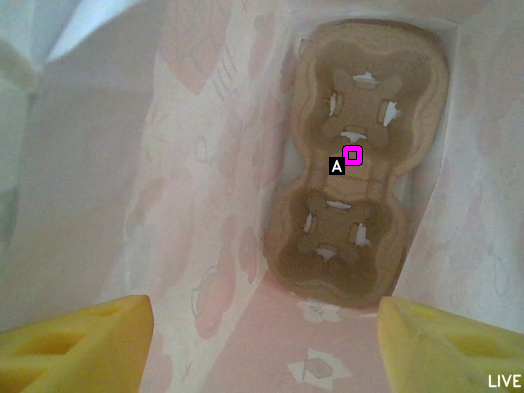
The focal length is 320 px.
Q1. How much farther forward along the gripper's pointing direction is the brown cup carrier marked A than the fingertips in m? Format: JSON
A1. {"result_m": 0.17}

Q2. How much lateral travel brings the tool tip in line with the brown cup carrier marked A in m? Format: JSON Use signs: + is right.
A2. {"right_m": 0.07}

